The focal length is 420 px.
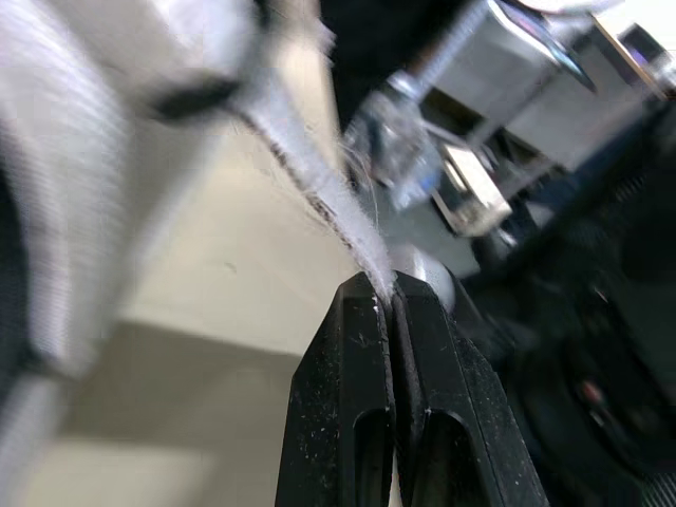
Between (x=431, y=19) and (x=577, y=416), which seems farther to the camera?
(x=431, y=19)

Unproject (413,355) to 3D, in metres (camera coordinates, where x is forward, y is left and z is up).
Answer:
(0.066, -0.011, -0.016)

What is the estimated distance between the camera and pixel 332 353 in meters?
0.07

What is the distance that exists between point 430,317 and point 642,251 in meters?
0.14

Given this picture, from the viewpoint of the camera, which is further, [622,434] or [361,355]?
[622,434]

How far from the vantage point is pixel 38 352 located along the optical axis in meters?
0.07

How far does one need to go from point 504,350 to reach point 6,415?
243 mm

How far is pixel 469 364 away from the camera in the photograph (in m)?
0.07

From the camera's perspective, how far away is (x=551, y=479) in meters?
0.20

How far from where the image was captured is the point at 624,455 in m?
0.17

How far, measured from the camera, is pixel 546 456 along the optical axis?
7.78 inches

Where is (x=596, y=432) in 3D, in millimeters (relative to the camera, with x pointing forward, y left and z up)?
(181, -112, -79)

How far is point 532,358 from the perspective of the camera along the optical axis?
0.23 meters

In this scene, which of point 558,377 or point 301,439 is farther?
point 558,377

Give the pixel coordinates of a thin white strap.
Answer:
(316, 179)

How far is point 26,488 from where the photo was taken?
0.06m

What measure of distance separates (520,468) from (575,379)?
0.17 meters

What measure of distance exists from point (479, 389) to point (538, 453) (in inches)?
6.89
